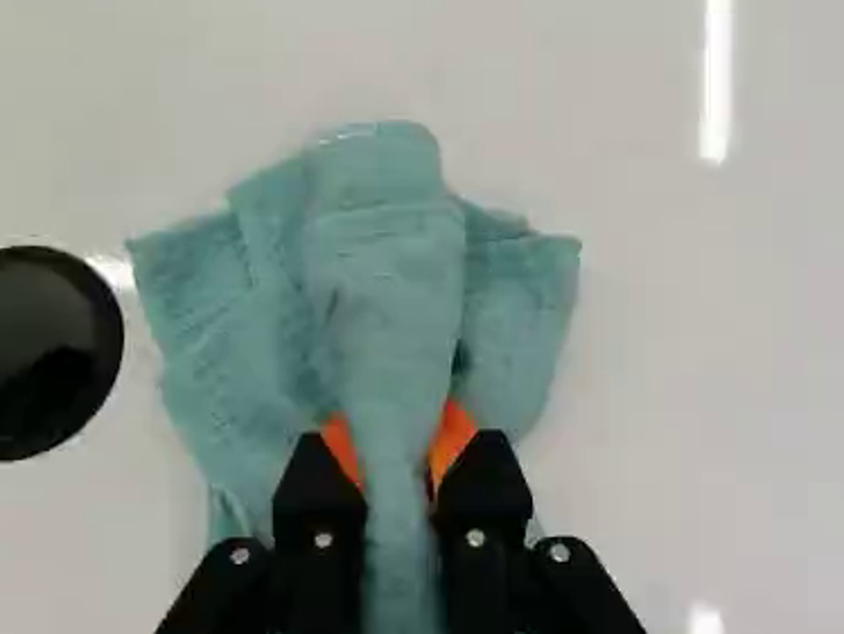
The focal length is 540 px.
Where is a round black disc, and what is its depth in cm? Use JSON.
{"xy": [14, 353], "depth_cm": 22.1}
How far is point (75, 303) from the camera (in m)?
0.226
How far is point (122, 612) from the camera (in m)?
0.202
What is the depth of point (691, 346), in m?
0.224
